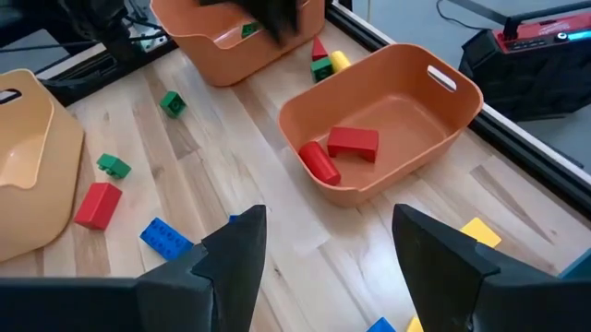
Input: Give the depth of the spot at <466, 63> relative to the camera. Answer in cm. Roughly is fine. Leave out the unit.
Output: 115
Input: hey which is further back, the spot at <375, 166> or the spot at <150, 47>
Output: spot at <150, 47>
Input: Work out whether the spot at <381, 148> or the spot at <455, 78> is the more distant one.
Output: spot at <381, 148>
